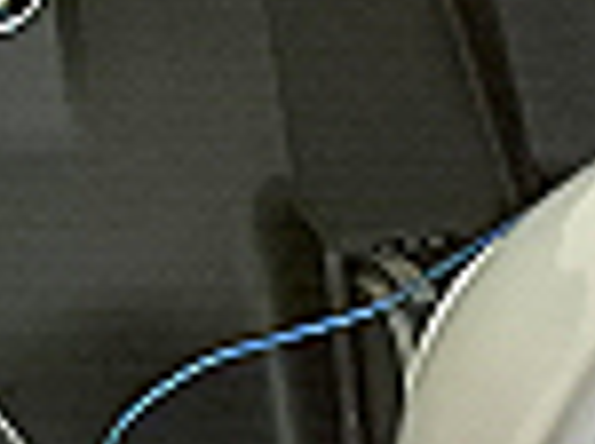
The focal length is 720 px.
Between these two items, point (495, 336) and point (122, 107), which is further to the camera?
point (122, 107)

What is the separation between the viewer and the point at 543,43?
1.881 ft

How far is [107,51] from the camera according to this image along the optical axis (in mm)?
441

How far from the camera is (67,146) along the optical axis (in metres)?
0.421

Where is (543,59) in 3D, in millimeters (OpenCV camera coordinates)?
(191, -128, 570)

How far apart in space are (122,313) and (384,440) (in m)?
0.160

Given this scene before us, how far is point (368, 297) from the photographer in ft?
1.275

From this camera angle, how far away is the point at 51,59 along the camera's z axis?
42.7 centimetres

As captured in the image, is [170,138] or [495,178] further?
[495,178]

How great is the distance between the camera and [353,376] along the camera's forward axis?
0.396m

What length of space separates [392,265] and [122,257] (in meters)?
0.154

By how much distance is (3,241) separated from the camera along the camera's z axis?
39.8 centimetres

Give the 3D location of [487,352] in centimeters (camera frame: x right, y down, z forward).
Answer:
(4.5, 3.1, 17.4)

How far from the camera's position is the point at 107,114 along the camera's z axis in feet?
1.419

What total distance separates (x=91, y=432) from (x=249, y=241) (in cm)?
14.1

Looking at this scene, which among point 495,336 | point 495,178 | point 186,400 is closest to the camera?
point 495,336

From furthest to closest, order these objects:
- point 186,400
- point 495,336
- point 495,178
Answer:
point 495,178 → point 186,400 → point 495,336

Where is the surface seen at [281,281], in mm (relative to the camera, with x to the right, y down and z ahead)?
(-10, 36, 432)

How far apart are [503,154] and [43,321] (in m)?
0.359

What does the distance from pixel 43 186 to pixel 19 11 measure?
106 mm

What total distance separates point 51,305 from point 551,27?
43.5cm

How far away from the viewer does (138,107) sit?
440 millimetres

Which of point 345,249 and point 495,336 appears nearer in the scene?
point 495,336
